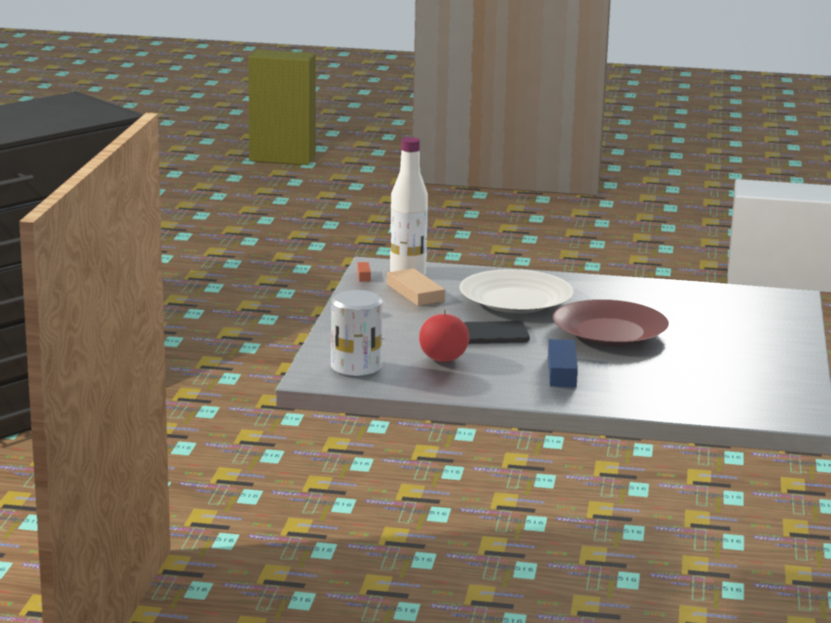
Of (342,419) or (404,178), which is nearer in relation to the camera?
(404,178)

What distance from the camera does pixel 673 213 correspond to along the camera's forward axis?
545.6cm

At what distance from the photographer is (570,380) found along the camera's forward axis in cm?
267.3

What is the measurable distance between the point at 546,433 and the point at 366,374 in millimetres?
1360

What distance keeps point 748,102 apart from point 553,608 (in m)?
3.75

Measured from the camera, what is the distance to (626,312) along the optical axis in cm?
293.2

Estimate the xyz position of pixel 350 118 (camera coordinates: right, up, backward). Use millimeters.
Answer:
(-224, 662, -6372)

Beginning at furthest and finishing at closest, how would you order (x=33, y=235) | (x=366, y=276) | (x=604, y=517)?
1. (x=604, y=517)
2. (x=366, y=276)
3. (x=33, y=235)

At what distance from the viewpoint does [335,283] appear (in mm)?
4841

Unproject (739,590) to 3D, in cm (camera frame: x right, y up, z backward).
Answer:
(59.0, -50.8, -337.5)

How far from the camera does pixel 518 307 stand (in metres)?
2.96

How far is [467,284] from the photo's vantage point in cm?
301.8

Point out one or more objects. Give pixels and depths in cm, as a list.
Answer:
- box (415, 286): 299.2 cm
- can (356, 332): 266.7 cm

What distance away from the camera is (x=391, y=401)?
2.63 metres

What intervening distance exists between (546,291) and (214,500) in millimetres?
976

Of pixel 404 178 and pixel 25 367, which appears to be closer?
pixel 404 178

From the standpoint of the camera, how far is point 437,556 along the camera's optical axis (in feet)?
11.40

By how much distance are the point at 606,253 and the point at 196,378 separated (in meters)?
1.38
